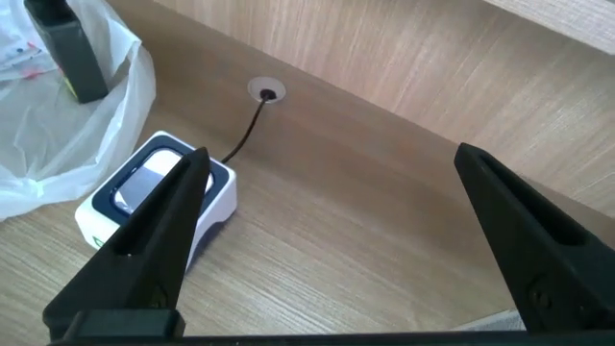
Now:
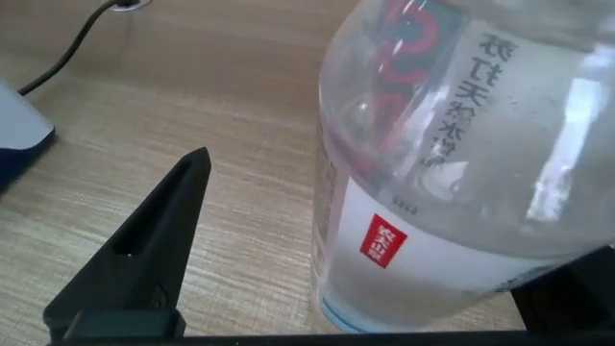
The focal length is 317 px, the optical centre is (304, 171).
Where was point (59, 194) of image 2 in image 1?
[242, 257]
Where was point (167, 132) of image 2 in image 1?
[307, 223]
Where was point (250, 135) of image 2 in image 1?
[361, 240]
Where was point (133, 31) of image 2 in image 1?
[273, 124]
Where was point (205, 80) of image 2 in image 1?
[328, 184]
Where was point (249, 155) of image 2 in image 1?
[361, 255]
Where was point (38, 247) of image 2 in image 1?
[235, 295]
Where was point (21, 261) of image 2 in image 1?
[227, 304]
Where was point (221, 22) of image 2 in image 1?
[336, 132]
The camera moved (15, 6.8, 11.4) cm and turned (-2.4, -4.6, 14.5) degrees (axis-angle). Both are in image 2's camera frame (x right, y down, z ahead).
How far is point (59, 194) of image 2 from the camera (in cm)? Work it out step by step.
Same point in image 1: (242, 257)
Lens distortion: small
Corrected for the turn = (242, 257) rotated by (2.4, 4.6, -14.5) degrees = (290, 252)
Disparity in x = 290 - 59 = 231 px
Pixels from centre = 290 - 304 = -14 px
Depth = (focal length × move right - pixels from centre × move ahead) / disparity = (317 × 15 - (-14) × 11.4) / 231 = (4755 - (-159.6)) / 231 = 4914.6 / 231 = 21.3 cm
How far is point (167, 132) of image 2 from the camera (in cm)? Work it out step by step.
Same point in image 1: (307, 223)
Lens distortion: small
Corrected for the turn = (307, 223) rotated by (2.4, 4.6, -14.5) degrees = (343, 204)
Disparity in x = 343 - 167 = 176 px
Pixels from centre = 343 - 304 = 39 px
Depth = (focal length × move right - pixels from centre × move ahead) / disparity = (317 × 15 - 39 × 11.4) / 176 = (4755 - 444.6) / 176 = 4310.4 / 176 = 24.5 cm
